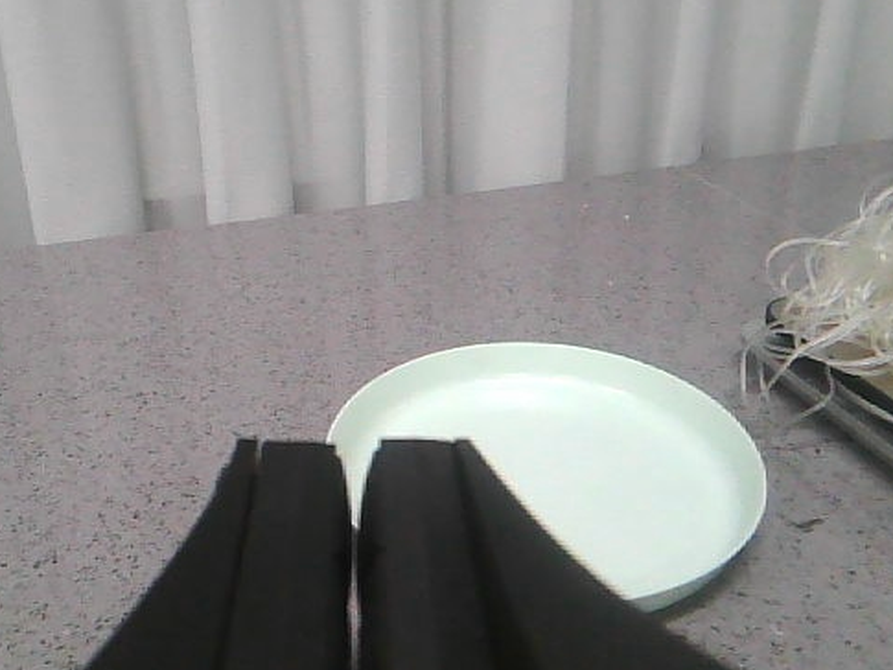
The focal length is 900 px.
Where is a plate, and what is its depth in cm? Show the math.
Location: (625, 461)
Edge pixels: (357, 392), (758, 523)
Span in the image = √((758 - 357)² + (523 - 392)²) = 422 px
Physical span ≈ 18.3 cm
Distance from the camera = focal length · physical span / span in the image = 900 · 18.3 / 422 = 39.0 cm
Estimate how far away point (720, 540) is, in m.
0.353
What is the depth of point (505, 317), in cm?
54.7
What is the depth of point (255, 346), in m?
0.531
